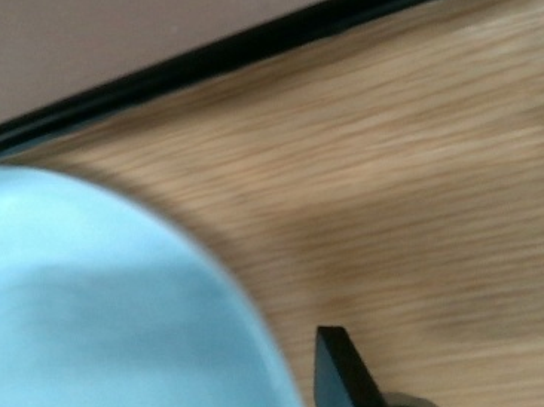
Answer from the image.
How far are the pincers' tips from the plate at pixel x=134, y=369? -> Approximately 0.045m.
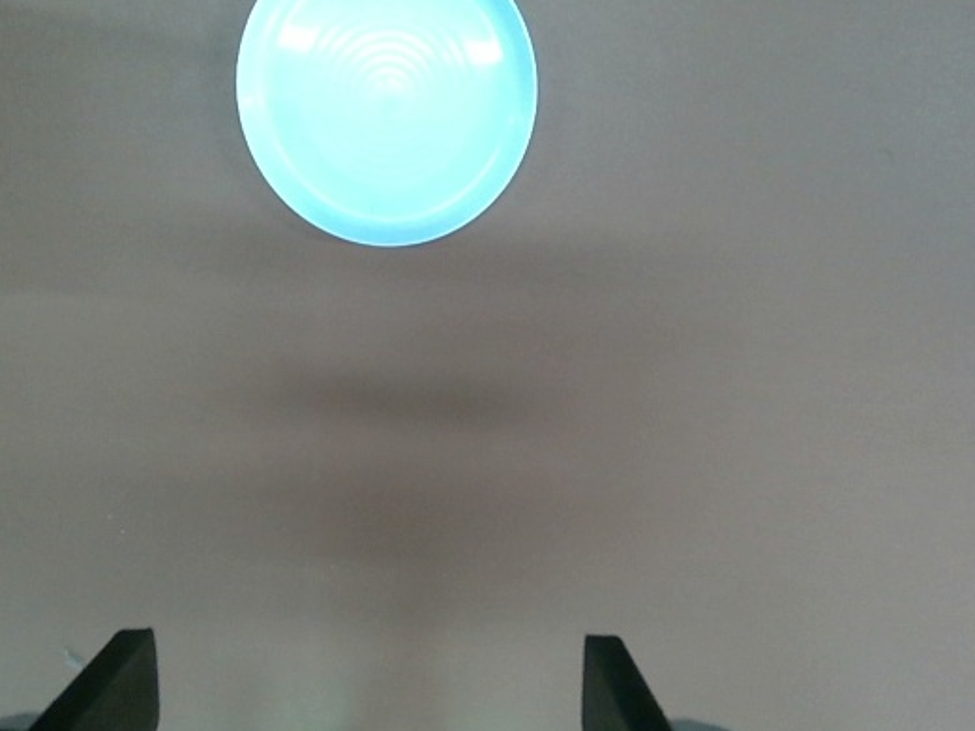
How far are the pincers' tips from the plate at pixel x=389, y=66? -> Approximately 0.395m.
